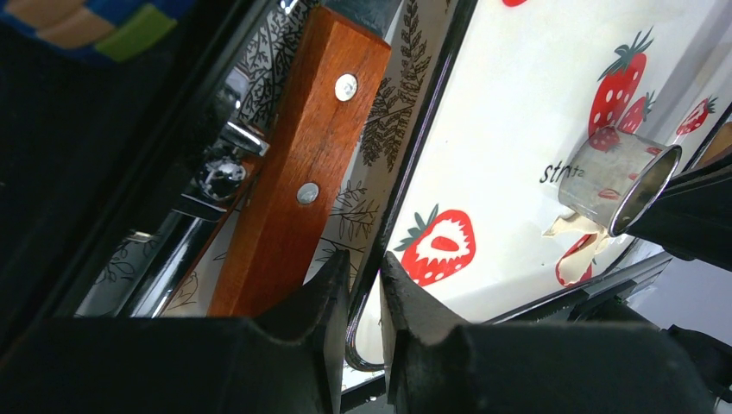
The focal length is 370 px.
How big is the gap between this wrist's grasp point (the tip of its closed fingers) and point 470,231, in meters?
0.068

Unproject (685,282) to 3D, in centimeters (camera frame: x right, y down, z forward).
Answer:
(58.9, 13.3, 67.9)

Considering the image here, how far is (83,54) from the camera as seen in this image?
0.044m

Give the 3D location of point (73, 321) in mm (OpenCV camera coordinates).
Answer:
(-27, 10, 34)

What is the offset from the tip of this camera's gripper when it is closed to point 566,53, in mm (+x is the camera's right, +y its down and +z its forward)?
(87, -86, 8)

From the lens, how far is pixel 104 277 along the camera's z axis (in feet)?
0.325

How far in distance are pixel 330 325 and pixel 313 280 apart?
25 millimetres

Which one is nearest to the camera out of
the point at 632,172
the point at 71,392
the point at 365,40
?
the point at 71,392

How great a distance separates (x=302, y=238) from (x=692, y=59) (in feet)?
0.907

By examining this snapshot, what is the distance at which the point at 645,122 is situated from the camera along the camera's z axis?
24.6 centimetres

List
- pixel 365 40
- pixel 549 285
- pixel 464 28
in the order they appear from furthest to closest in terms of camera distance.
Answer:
pixel 549 285 > pixel 464 28 > pixel 365 40

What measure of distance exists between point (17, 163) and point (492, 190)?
0.169 meters

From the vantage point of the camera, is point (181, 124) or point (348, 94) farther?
point (348, 94)

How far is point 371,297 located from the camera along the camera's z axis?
168mm

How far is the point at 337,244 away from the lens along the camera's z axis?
5.66 inches

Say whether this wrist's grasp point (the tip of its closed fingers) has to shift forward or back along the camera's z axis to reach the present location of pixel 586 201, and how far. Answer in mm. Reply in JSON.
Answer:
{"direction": "forward", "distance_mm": 62}

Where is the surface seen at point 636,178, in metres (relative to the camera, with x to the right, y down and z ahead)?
(0.140, -0.017, 0.191)

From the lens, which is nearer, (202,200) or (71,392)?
(71,392)

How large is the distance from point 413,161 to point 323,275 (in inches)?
2.10

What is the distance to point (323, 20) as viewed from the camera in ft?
0.284

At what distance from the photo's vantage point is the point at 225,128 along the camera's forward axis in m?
0.062

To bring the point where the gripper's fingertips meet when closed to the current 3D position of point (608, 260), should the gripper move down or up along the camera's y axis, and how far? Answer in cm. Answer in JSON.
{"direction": "down", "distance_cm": 3.3}

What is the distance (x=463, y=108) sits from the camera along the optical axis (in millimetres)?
140

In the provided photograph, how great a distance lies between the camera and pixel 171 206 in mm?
62

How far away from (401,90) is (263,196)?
5.7 cm

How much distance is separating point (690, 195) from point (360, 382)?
0.245m
